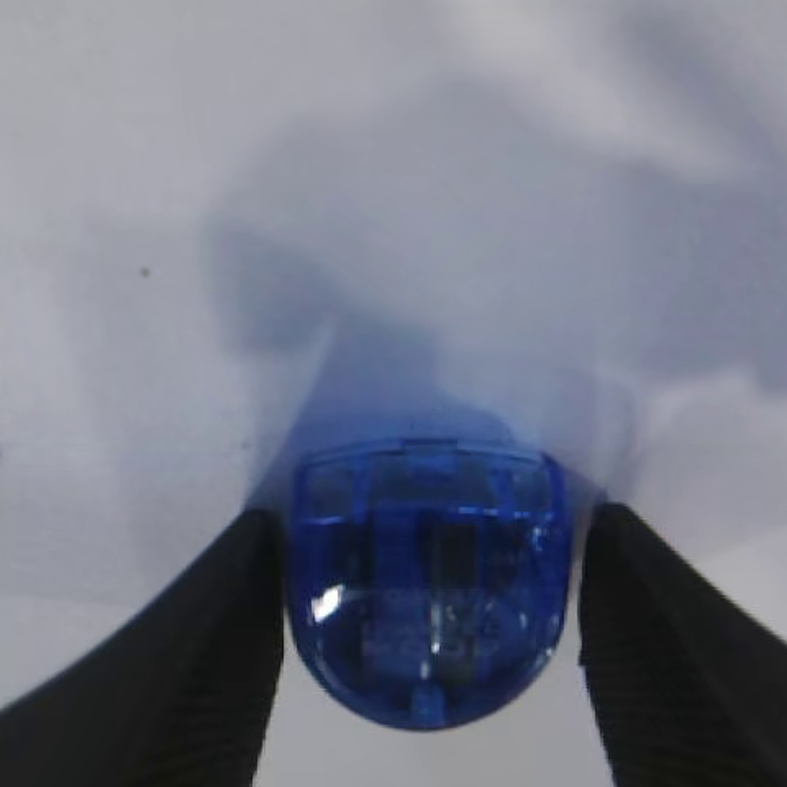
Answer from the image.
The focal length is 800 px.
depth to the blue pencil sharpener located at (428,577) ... 10 cm
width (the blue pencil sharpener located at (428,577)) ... 4 cm
